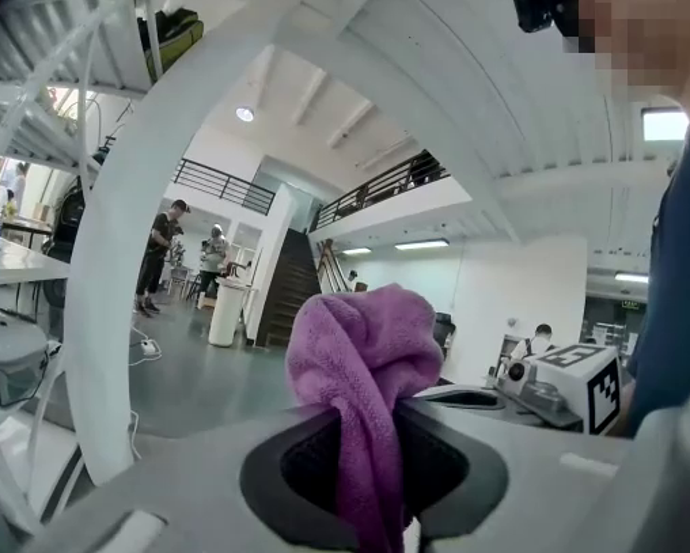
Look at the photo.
What's the camera depth reading for point column 433, row 125, in metres? Reply in plain English. Answer: 1.39 metres from the camera.
What's the camera depth reading for point column 277, row 344, in metres? Reply in plain English. Answer: 2.93 metres from the camera.
What's the camera depth reading for point column 281, row 268, in metres? Reply in plain English. Answer: 2.81 metres from the camera.
What's the camera depth reading for point column 421, row 215, in metres? Reply in plain English. Answer: 2.77 metres from the camera.
What's the camera depth reading for point column 239, row 204, in metres? Reply in plain English. Answer: 5.84 metres from the camera.
What's the camera depth reading for point column 218, row 171, in metres? Reply in plain English. Answer: 5.37 metres from the camera.
For this image, determine the depth of point column 492, row 326. (Unit: metres) Reply in plain English. Answer: 2.46 metres or so.
